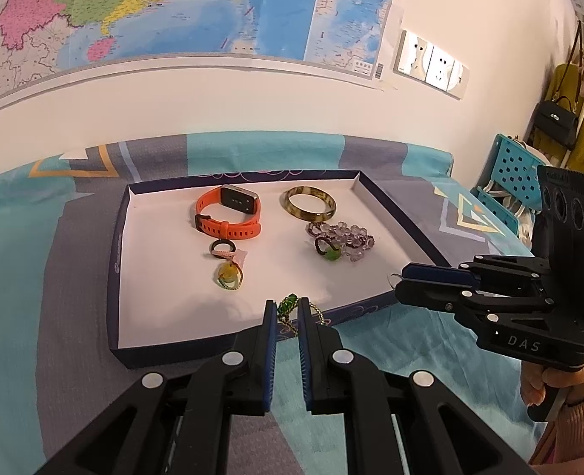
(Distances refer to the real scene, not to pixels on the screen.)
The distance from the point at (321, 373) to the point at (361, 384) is 1.4 cm.
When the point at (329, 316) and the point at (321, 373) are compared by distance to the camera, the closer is the point at (321, 373).
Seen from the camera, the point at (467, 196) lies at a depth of 46.4 cm.
